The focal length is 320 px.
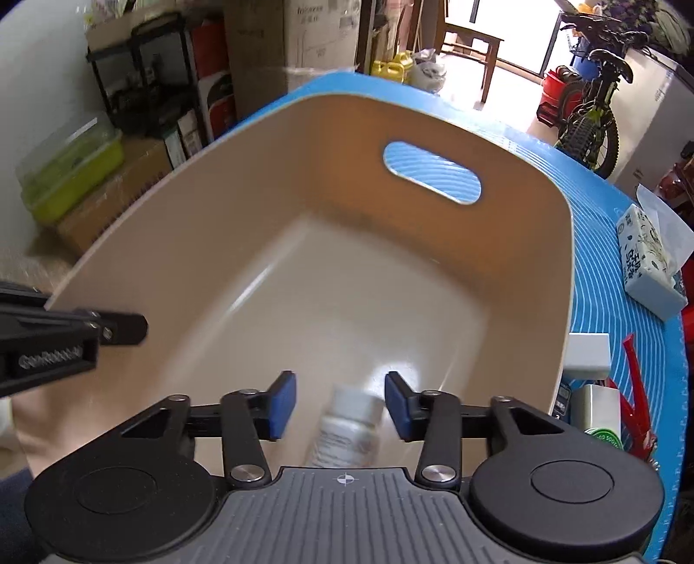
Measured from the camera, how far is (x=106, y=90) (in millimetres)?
669

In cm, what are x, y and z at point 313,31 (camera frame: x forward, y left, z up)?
(66.6, 9.2, 77.3)

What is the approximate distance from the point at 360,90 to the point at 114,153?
662 millimetres

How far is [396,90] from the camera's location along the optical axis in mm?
459

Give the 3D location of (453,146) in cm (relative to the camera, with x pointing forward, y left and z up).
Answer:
(19.9, -7.6, 11.2)

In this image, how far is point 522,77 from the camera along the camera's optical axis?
1959mm

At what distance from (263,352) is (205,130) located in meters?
1.02

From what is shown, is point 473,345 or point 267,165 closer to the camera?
point 267,165

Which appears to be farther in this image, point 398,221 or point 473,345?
point 398,221

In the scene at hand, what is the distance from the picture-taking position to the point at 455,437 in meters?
0.07

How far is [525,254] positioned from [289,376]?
0.585 feet

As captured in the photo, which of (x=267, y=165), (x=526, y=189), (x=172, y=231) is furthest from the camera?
(x=267, y=165)

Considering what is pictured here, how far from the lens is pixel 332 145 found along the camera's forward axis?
0.771 feet

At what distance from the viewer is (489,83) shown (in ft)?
4.46

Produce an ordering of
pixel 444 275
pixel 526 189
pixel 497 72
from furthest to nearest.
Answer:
pixel 497 72 → pixel 444 275 → pixel 526 189

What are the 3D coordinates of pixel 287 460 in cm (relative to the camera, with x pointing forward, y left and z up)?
(18.5, 3.7, -9.7)

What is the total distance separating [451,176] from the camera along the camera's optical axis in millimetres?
339

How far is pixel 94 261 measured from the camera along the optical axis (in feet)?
0.40

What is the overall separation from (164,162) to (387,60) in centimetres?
111.5

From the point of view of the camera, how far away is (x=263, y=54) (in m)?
0.69

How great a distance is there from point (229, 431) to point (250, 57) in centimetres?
101.9

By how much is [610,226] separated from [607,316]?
171 mm

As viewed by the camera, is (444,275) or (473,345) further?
(444,275)
